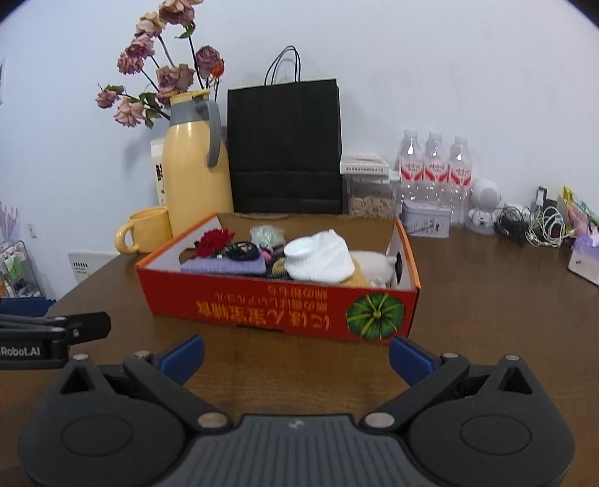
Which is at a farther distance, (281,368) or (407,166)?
(407,166)

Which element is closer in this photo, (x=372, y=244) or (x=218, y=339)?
(x=218, y=339)

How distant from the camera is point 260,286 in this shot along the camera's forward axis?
0.902ft

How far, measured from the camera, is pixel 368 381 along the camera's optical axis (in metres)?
0.232

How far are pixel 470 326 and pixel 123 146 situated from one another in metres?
1.018

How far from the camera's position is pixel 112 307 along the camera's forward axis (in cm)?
35.4

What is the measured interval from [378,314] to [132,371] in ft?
0.755

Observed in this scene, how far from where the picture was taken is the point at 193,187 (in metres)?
0.501

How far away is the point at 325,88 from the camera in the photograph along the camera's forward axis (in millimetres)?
515

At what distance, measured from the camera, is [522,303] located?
12.57 inches

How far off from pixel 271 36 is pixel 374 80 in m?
0.287

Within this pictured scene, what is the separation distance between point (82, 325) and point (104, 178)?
3.099ft

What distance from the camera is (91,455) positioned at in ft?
0.103

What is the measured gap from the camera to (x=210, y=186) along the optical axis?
512 mm

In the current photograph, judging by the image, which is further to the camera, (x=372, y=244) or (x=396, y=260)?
(x=372, y=244)

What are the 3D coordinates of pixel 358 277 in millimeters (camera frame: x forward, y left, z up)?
(302, -64, -37)

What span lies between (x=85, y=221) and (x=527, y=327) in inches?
53.41

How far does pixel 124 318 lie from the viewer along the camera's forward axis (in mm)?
329

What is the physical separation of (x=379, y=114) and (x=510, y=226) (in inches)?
16.81

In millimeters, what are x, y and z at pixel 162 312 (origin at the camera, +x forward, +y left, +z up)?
(332, 179, -87)

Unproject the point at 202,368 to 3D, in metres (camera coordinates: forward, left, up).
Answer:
(0.250, 0.096, -0.122)

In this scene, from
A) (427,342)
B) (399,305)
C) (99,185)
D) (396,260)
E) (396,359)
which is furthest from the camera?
(99,185)

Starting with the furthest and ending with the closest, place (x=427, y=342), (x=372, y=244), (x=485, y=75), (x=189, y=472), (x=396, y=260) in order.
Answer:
(x=485, y=75) > (x=372, y=244) > (x=396, y=260) > (x=427, y=342) > (x=189, y=472)
